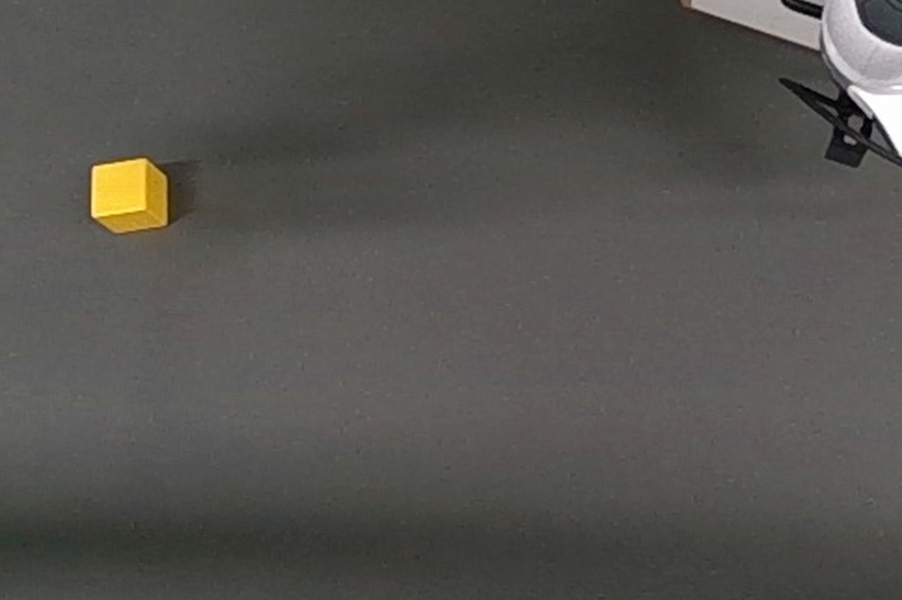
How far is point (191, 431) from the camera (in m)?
1.03
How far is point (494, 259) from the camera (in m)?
1.08
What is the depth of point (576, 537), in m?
0.99
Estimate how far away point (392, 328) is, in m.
1.06
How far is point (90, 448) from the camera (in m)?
1.03
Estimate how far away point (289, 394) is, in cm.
104.4
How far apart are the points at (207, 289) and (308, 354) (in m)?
0.11
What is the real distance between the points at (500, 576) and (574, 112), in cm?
40.8
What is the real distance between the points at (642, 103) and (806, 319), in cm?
24.7
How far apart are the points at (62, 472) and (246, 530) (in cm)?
16.7
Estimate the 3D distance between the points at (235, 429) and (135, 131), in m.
0.30
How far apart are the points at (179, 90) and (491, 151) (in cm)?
30.5
